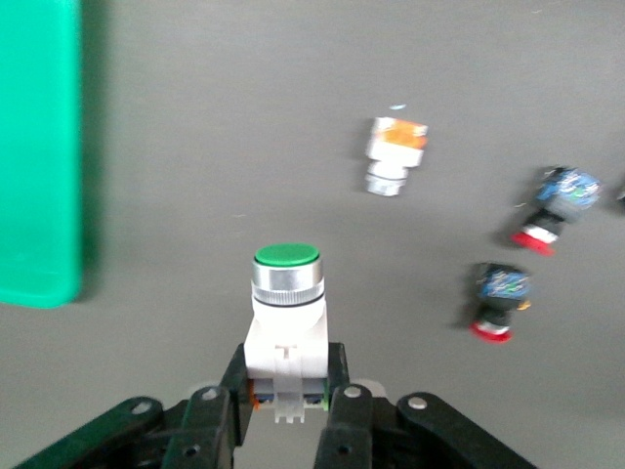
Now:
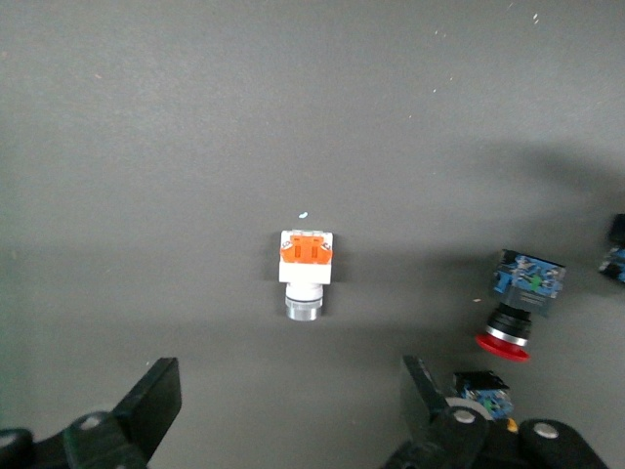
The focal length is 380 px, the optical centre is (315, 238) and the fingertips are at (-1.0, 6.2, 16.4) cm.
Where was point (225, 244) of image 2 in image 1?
[325, 122]
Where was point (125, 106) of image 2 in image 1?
out of view
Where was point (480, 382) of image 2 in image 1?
[509, 269]
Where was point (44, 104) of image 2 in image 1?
out of view
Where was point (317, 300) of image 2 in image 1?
[401, 179]
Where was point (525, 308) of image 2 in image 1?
[561, 214]
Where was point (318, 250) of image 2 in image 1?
[412, 137]
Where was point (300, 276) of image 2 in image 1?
[394, 156]
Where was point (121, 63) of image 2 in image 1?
out of view
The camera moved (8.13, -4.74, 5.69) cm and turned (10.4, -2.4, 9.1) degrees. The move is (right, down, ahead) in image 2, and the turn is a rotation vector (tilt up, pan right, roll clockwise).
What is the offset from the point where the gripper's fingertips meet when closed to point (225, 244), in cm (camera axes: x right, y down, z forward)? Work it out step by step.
Match in image 1: (325, 122)
Lens distortion: small
Corrected for the turn = (325, 122) rotated by (-10.4, 2.4, -9.1) degrees = (328, 193)
Parallax in x = 328 - 225 = 103 px
Pixels from centre = 328 - 315 = 13 px
Depth = (focal length · move right - pixels from centre · move ahead) / parallax = (380 · 8.13 - 13 · 5.69) / 103 = (3089.4 - 73.97) / 103 = 3015.43 / 103 = 29.3 cm
Right of the camera = (x - centre x) · depth / focal length = (225 - 315) · 29.3 / 380 = -6.9 cm
Down from the camera = (y - centre y) · depth / focal length = (244 - 238) · 29.3 / 380 = 0.5 cm
From the fingertips = (right, down, depth) - fingertips = (-6.9, 0.5, 29.3) - (-1.0, 6.2, 16.4) = (-5.9, -5.7, 12.9) cm
Between the fingers? no
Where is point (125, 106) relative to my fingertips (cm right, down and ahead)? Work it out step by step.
Match in image 1: out of view, so can't triangulate
Estimated depth ≈ 27.2 cm
Right of the camera ≈ -13.8 cm
Down from the camera ≈ -9.6 cm
From the fingertips = (right, down, depth) - fingertips = (-13.8, -9.6, 27.2) - (-1.0, 6.2, 16.4) = (-12.8, -15.8, 10.8) cm
Between the fingers? no
